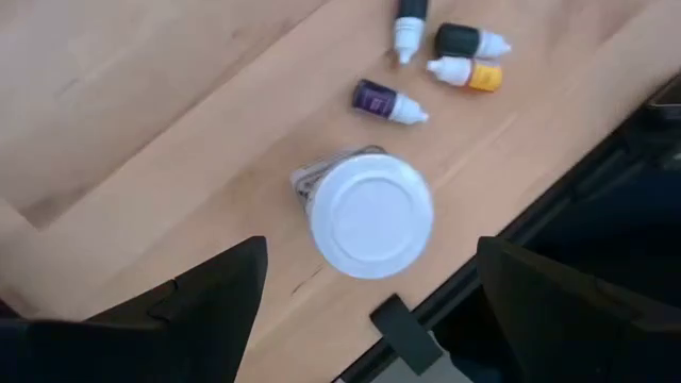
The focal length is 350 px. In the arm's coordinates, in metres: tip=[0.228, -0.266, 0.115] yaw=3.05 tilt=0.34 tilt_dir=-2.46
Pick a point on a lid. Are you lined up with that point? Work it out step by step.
Lid: at (372, 201)
Where the gripper would land: (359, 241)
Error right in the image ≈ 0.005 m
Error up in the image ≈ 0.014 m
Image right, in the arm's axes = (cos(yaw), sin(yaw)) = (cos(3.05), sin(3.05)) = (-0.996, 0.091)
Image up, in the arm's axes = (-sin(yaw), cos(yaw)) = (-0.091, -0.996)
Move = error right × image right + error up × image up = 0.005 × (-0.996, 0.091) + 0.014 × (-0.091, -0.996) = (-0.006, -0.013) m
Goal = tip + move = (0.228, -0.266) + (-0.006, -0.013) = (0.222, -0.279) m
Length of the move = √((-0.006)² + (-0.013)²) = 0.014 m
Lined up (within 0.02 m)? 0.014 < 0.02, so yes
